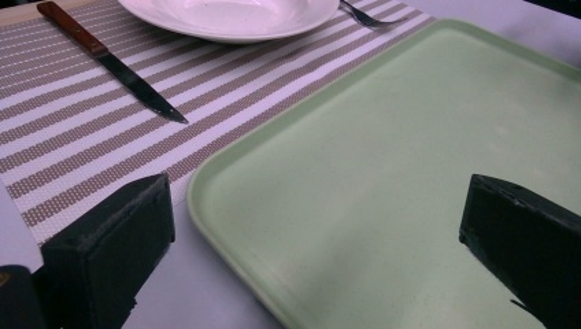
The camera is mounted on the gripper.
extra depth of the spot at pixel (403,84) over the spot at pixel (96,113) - 0.060 m.
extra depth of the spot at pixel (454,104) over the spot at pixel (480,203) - 0.176 m.
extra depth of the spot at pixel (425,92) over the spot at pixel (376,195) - 0.077 m.
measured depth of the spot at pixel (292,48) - 0.290 m.
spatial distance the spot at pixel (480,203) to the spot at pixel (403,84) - 0.210 m.
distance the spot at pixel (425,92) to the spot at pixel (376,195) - 0.131 m.
